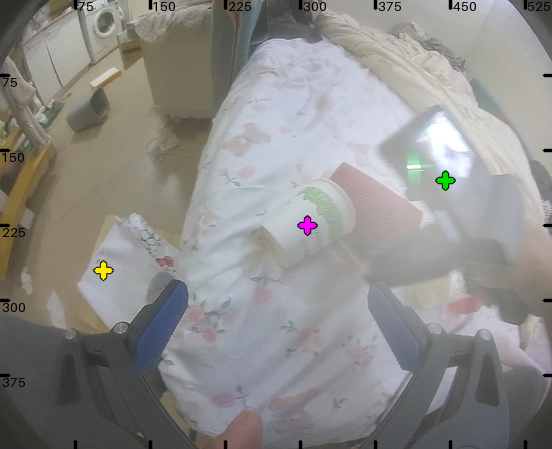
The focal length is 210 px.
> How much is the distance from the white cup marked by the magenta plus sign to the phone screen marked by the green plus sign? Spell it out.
one hundred twenty-six millimetres
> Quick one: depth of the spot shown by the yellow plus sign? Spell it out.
four hundred forty-eight millimetres
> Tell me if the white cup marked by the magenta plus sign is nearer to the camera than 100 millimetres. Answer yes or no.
no
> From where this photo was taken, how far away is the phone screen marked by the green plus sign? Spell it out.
ninety-one millimetres
